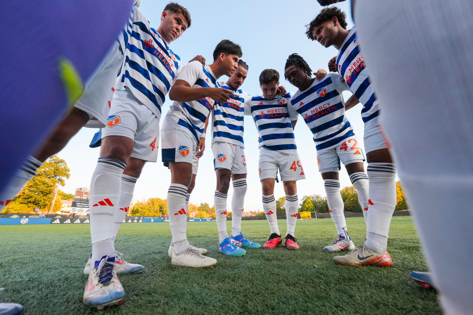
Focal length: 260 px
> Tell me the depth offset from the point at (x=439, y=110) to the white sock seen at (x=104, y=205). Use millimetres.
About 643 mm
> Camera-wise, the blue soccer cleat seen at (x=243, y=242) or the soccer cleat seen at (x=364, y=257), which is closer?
The soccer cleat
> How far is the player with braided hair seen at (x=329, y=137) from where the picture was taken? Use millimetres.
About 2030 mm
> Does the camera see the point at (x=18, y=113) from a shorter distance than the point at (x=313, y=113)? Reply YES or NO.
YES
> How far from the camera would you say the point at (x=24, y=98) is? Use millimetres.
About 468 mm
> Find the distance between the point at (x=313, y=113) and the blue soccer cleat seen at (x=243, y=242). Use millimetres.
About 1183 mm
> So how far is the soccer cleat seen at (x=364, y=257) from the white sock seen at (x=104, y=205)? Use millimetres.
About 1212 mm
